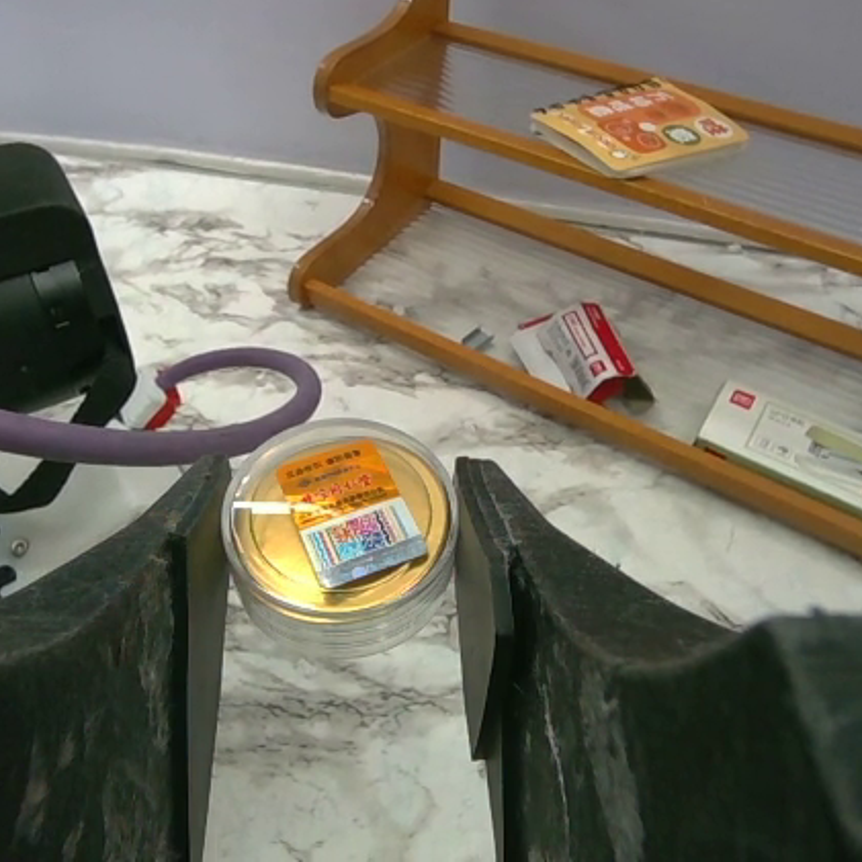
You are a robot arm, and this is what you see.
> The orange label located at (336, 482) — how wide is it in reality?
1.8 cm.
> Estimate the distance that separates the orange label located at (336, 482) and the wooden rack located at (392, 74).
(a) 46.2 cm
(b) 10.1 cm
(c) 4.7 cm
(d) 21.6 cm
(a)
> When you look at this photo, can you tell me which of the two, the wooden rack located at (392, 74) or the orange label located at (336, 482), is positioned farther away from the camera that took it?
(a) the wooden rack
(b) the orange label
(a)
